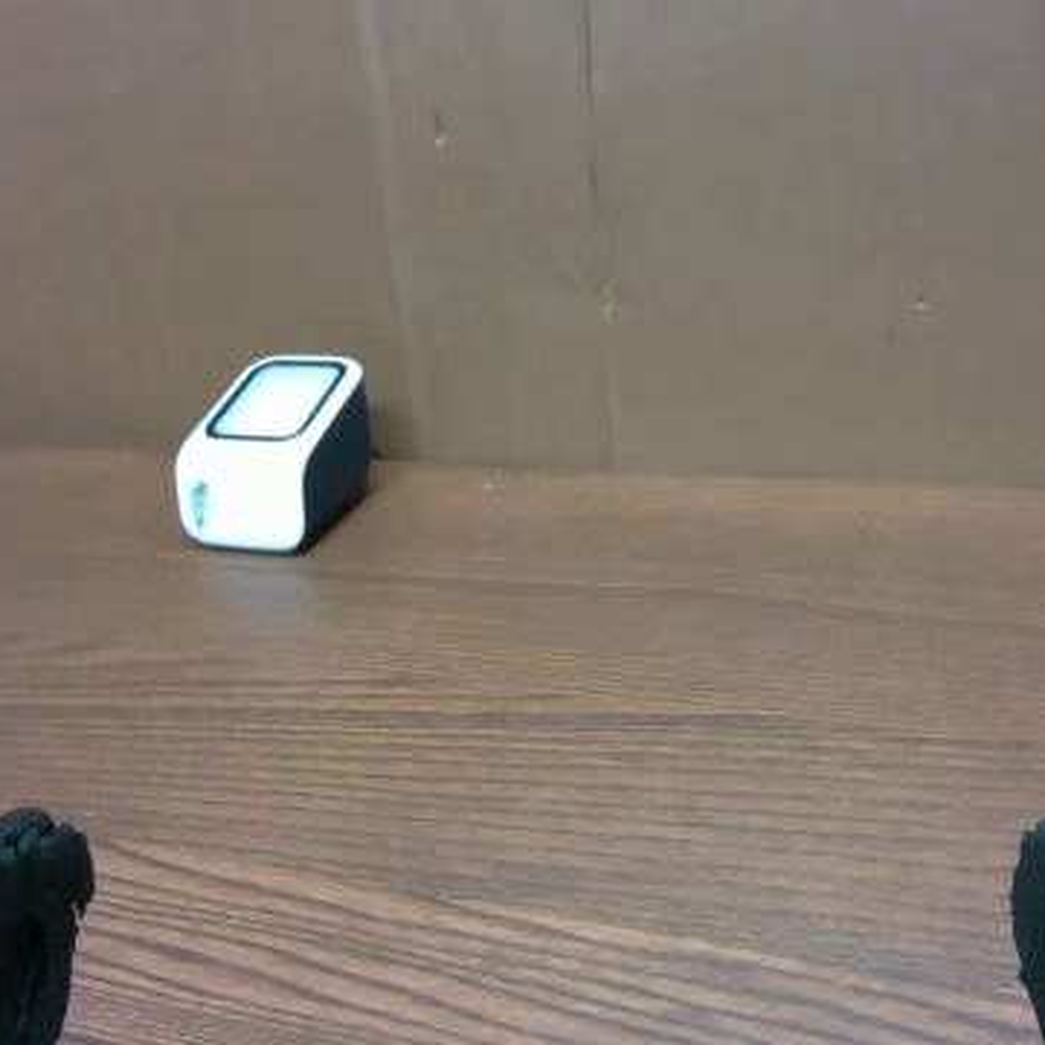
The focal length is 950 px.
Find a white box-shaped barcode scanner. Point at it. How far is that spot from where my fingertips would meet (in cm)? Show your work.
Where the fingertips would meet: pixel (564, 864), depth ≈ 9.5 cm
White box-shaped barcode scanner: pixel (274, 460), depth ≈ 55.3 cm
Ahead = object depth − fingertip depth = 55.3 − 9.5 = 45.8 cm
Right of the fingertips ≈ -17.1 cm
Down from the fingertips ≈ -6.9 cm
Straight-line distance = √(ahead² + right² + down²) = √(45.8² + (-17.1)² + (-6.9)²) = 49.4 cm
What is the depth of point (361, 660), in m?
0.461
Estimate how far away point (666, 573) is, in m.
0.519
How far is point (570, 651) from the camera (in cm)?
45.7
